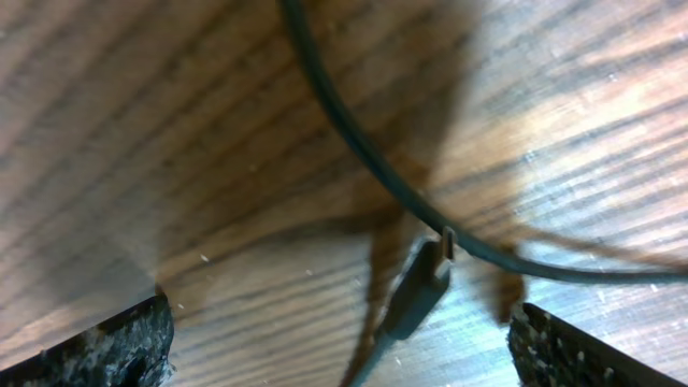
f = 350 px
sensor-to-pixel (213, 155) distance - 2.9 inches
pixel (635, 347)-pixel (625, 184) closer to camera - pixel (625, 184)
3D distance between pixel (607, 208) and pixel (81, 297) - 5.3 inches
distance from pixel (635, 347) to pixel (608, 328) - 0.5 inches
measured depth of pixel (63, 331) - 4.0 inches
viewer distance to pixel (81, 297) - 3.7 inches
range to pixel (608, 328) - 3.9 inches
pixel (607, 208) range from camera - 3.1 inches
